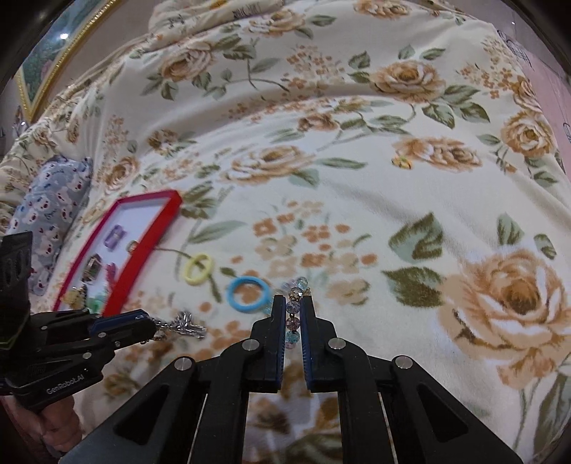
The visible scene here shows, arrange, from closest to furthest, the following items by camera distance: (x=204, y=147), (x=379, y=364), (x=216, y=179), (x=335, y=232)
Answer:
(x=379, y=364)
(x=335, y=232)
(x=216, y=179)
(x=204, y=147)

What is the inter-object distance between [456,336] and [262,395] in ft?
0.443

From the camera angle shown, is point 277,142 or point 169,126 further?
point 169,126

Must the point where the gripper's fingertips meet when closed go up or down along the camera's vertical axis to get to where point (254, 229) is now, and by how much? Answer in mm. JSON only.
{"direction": "up", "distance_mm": 54}

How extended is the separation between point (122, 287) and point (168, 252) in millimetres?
78

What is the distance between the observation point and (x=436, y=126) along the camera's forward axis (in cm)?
30.6

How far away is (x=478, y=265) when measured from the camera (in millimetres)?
139

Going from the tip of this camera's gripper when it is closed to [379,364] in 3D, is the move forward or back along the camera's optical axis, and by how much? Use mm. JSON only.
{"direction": "back", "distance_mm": 62}

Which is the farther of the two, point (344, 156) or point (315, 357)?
point (344, 156)

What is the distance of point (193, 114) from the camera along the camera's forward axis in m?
0.454

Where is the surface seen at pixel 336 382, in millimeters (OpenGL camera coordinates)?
(16, -46, -62)

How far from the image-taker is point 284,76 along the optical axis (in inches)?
15.85

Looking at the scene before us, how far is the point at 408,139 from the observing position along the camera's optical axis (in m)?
0.290

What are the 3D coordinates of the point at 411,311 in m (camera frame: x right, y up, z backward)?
(0.086, -0.047, -0.134)

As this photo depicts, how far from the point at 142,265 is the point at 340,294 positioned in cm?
24.7

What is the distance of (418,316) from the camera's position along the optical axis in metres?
0.130

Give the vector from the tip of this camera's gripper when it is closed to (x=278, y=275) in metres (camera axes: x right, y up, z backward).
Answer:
(-0.011, 0.011, -0.061)

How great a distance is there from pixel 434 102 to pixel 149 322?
60.2 centimetres

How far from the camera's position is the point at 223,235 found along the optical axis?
0.802 ft

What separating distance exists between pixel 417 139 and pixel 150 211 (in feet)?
1.541

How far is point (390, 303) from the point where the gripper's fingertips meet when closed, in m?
0.074

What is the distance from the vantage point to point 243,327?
160mm

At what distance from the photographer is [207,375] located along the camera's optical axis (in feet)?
0.206

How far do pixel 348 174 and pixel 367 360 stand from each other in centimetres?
23.3

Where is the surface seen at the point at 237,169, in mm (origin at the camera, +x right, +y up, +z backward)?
(-84, 123, -334)

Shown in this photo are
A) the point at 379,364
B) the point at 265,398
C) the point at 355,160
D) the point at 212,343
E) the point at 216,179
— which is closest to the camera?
the point at 379,364

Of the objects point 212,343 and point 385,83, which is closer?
point 212,343
